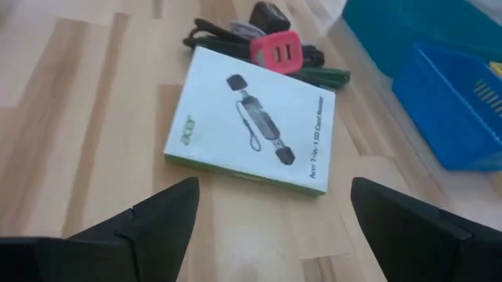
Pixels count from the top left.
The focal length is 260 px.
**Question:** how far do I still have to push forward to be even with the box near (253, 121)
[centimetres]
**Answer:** 8.0 cm

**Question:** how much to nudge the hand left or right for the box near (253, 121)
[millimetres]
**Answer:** Left 10 mm

